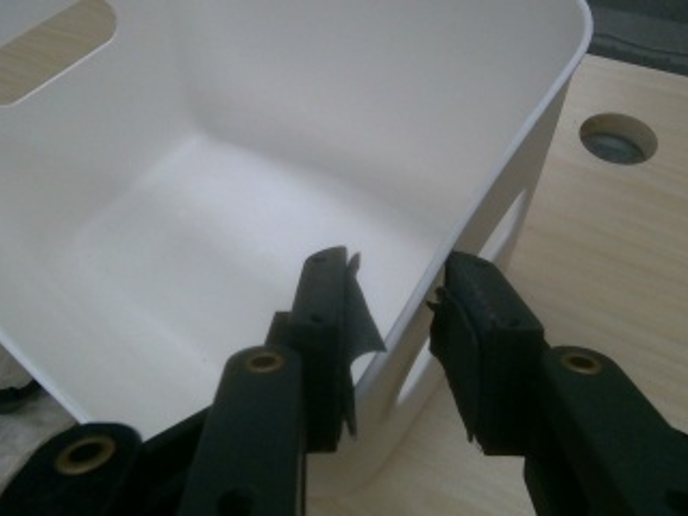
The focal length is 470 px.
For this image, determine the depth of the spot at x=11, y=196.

About 10.2 inches

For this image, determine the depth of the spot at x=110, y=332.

About 9.7 inches

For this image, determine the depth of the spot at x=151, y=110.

About 11.8 inches

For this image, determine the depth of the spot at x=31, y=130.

About 10.4 inches

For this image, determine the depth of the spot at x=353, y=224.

About 11.0 inches

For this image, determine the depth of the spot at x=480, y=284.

About 3.3 inches

